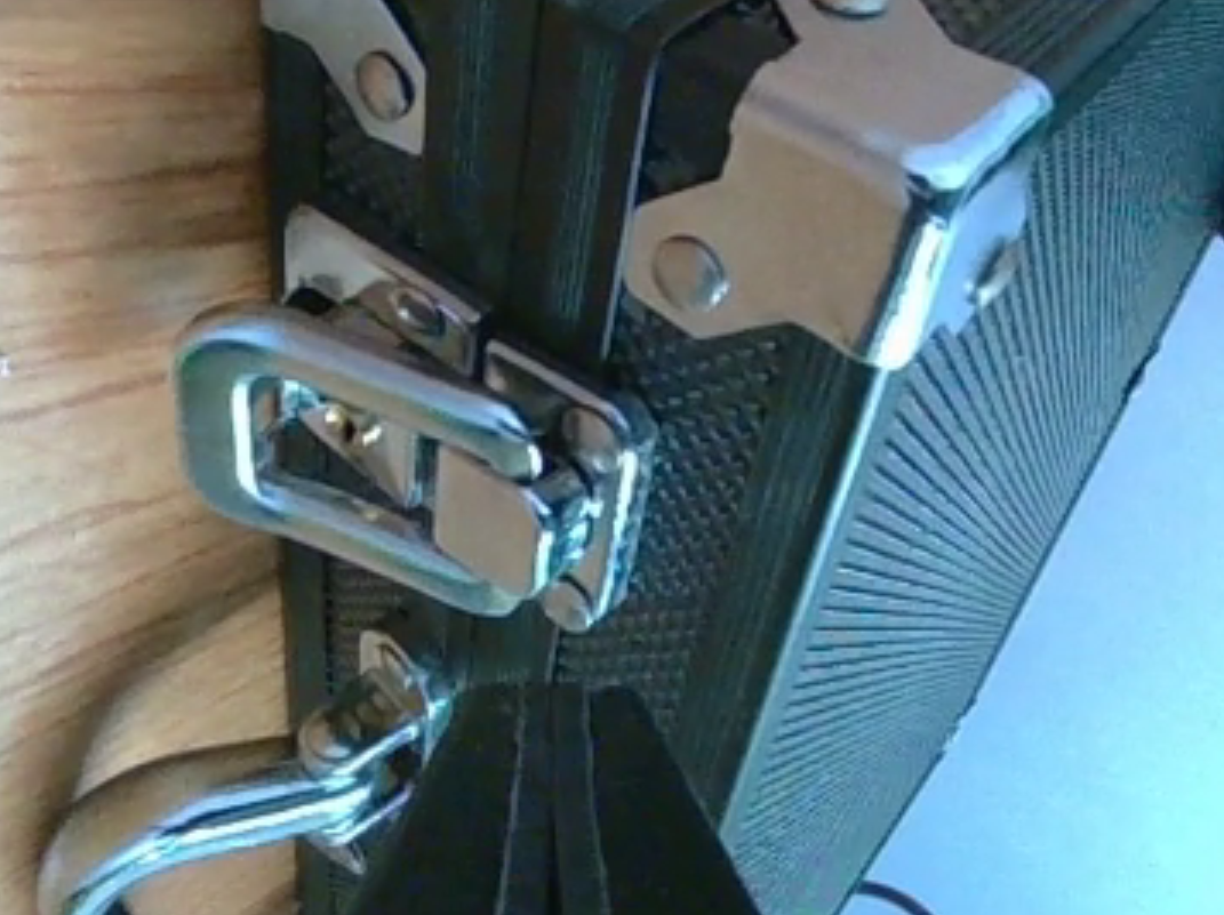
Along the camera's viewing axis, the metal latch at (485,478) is 109 mm out.
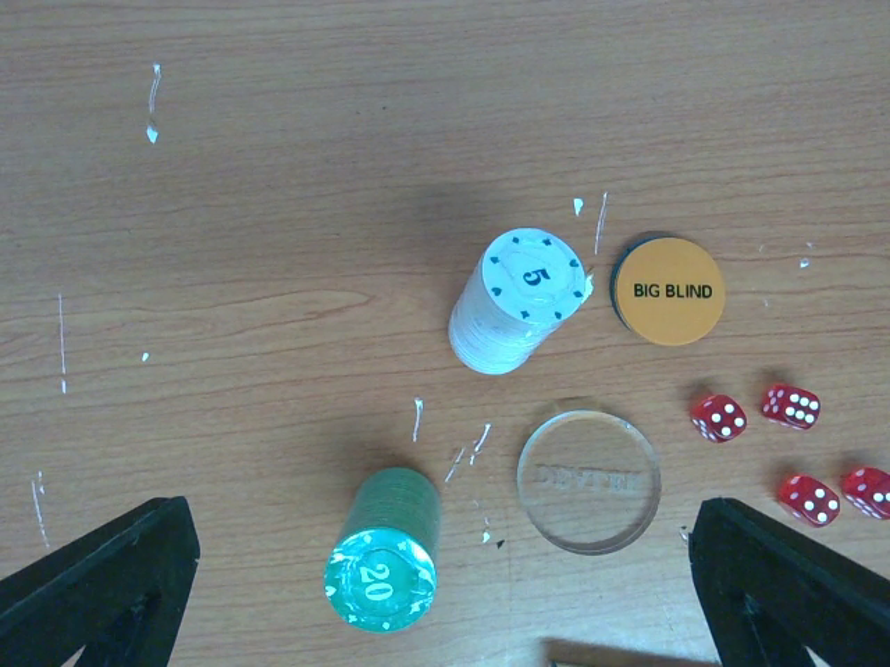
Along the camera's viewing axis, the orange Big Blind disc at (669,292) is 240 mm out.
